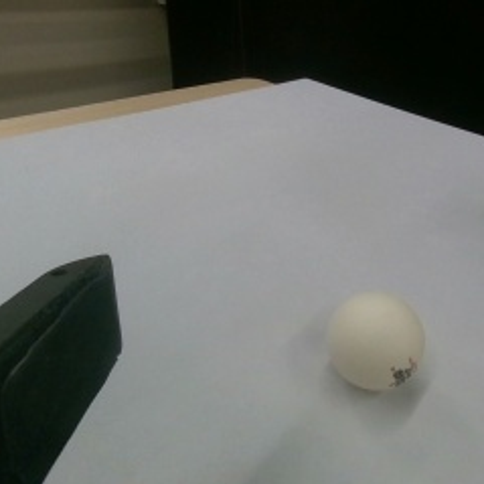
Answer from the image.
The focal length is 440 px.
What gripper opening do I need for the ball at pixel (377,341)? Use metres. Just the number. 0.038
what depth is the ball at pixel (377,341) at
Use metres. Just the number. 0.166
